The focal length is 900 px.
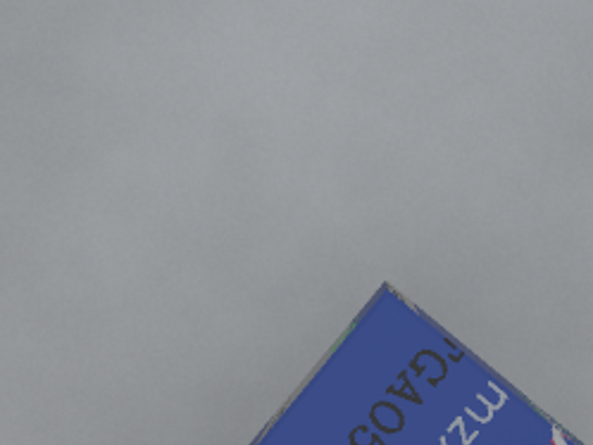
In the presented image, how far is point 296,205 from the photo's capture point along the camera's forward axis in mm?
172

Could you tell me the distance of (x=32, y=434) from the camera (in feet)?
0.577

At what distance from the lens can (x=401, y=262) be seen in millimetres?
170

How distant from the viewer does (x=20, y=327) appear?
0.176 metres
